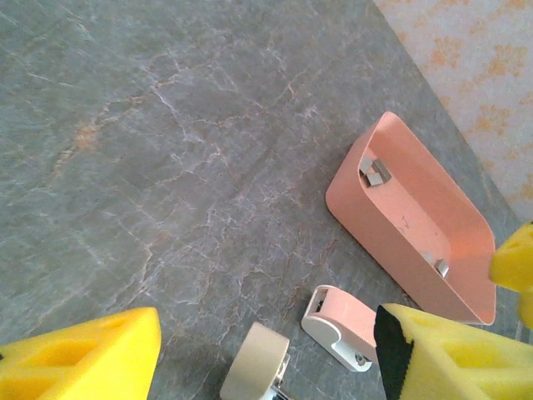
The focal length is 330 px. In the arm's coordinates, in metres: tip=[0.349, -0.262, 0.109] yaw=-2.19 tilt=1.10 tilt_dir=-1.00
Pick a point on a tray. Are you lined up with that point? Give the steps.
Tray: pixel (366, 225)
Where the gripper would land if it went straight down: (157, 349)
Gap right in the picture ≈ 0.144 m
Gap up in the picture ≈ 0.095 m
Picture right, in the arm's axes = (cos(yaw), sin(yaw)) = (cos(-2.19), sin(-2.19)) = (-0.580, -0.814)
Picture up, in the arm's axes = (-sin(yaw), cos(yaw)) = (0.814, -0.580)
Move = gap right * picture right + gap up * picture up = 0.144 * (-0.580, -0.814) + 0.095 * (0.814, -0.580) = (-0.006, -0.172) m
Goal = tip + move = (0.349, -0.262) + (-0.006, -0.172) = (0.343, -0.434) m
Length of the move = sqrt((-0.006)^2 + (-0.172)^2) = 0.172 m
Lined up (within 0.02 m)? 0.172 >= 0.02, so no
